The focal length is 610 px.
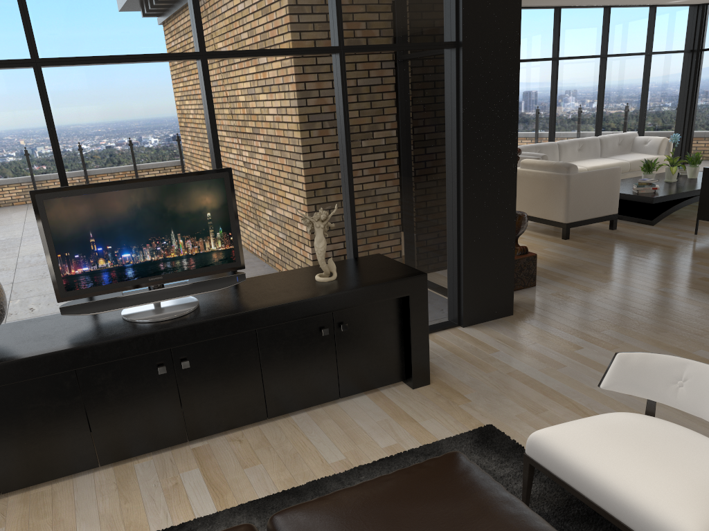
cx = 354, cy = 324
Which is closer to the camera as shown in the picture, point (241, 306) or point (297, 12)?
point (241, 306)

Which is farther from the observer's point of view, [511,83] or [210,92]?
[511,83]

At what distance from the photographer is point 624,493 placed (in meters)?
2.12

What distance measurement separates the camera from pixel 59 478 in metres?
3.19

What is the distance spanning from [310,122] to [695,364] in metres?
2.60

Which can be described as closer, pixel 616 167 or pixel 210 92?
pixel 210 92

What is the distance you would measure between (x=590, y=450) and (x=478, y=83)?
2.83 m

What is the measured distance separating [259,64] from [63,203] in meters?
1.44

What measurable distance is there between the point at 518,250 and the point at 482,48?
1.90 m

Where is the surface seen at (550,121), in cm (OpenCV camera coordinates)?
(306, -317, 956)

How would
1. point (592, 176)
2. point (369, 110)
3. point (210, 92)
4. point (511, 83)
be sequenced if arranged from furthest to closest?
point (592, 176), point (511, 83), point (369, 110), point (210, 92)

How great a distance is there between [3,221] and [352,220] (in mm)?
2064

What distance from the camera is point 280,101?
3748mm

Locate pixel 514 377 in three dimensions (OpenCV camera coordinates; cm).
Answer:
(102, 34, 392)

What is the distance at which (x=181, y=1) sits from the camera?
3358mm

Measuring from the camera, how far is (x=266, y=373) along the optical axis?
347 centimetres

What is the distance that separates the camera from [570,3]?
8741 mm

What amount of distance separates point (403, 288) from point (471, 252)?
47.1 inches

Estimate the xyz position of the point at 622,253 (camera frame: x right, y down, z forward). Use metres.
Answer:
(2.81, -0.74, 6.42)

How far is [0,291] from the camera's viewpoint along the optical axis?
2933mm

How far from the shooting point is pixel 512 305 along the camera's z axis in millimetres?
4925

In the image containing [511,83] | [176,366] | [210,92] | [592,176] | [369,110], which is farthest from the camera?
[592,176]

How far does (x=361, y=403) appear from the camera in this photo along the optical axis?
12.3 feet
